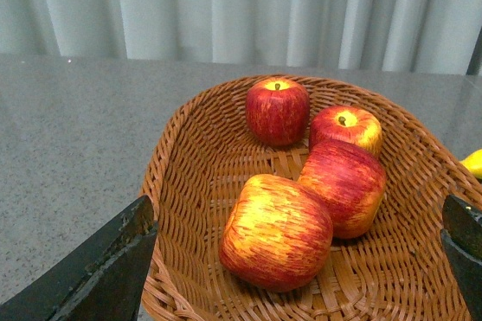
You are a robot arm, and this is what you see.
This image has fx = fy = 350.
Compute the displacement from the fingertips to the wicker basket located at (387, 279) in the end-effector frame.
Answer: 7.9 cm right; 14.0 cm down; 7.6 cm forward
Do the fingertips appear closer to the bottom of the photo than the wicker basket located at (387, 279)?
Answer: no
